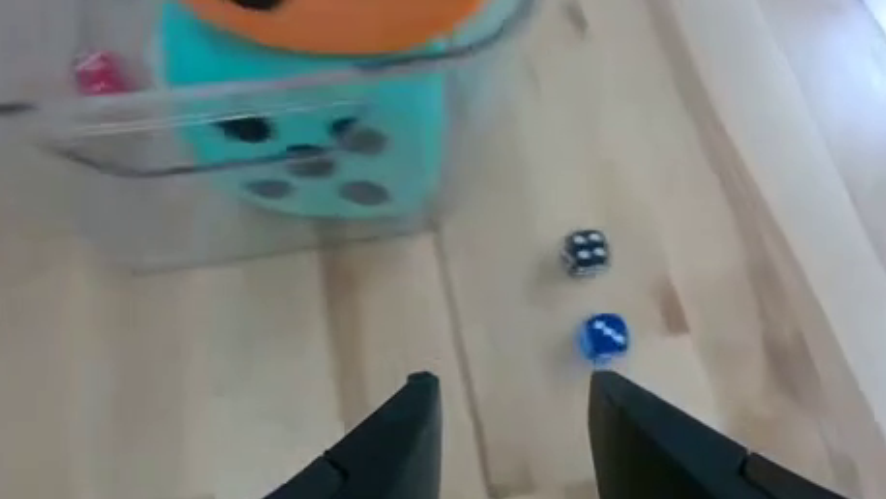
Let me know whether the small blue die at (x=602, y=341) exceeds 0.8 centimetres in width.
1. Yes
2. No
1
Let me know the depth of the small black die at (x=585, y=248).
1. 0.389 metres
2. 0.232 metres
2
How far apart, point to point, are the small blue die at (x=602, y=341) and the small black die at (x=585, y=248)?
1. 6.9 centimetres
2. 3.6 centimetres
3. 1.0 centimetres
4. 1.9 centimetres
2
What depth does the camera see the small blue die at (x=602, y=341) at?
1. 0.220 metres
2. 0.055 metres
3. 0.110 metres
1
